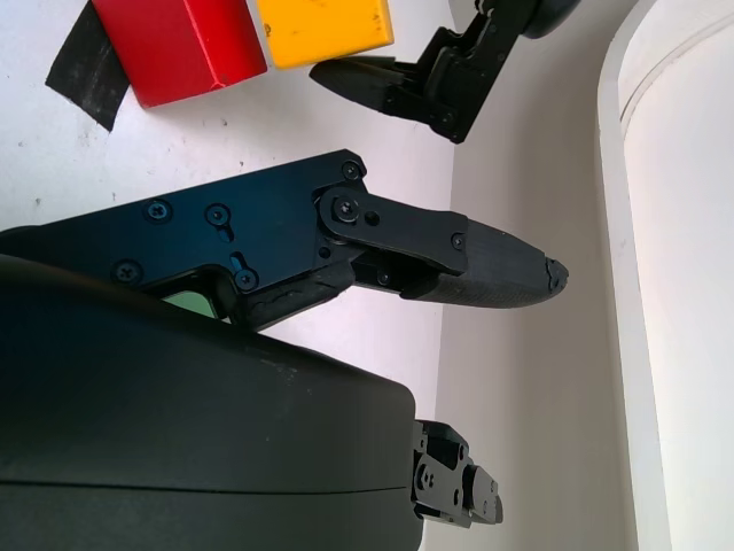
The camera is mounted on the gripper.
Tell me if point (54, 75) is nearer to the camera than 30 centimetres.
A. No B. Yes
B. Yes
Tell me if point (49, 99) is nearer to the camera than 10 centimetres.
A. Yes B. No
B. No
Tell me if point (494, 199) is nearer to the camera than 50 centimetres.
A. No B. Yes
A. No
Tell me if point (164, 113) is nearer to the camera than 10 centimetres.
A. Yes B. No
B. No
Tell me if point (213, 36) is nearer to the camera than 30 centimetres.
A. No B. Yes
B. Yes
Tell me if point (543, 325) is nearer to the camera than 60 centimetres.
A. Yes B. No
B. No
